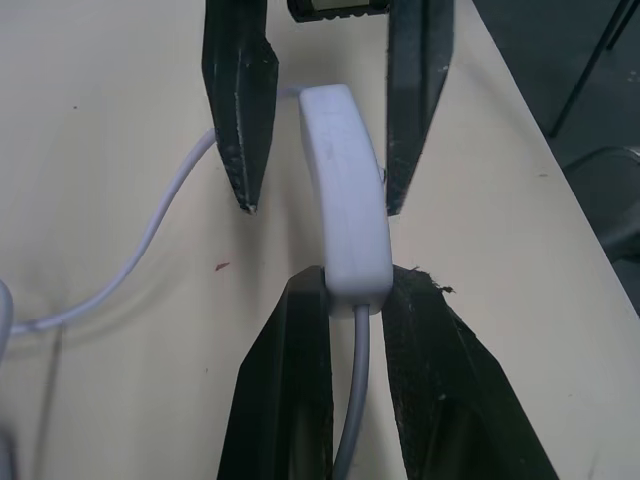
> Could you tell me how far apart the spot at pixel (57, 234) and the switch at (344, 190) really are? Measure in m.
Straight line: 0.18 metres.
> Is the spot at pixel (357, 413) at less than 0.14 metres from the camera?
Yep
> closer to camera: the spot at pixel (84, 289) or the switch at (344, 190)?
Should be the switch at (344, 190).
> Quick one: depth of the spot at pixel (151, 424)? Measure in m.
The camera is 0.15 metres from the spot at pixel (151, 424).
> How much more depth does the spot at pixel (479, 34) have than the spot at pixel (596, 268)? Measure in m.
Approximately 0.09 metres.
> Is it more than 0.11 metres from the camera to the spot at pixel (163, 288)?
Yep
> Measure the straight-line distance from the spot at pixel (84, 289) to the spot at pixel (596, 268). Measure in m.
My estimate is 0.23 metres.
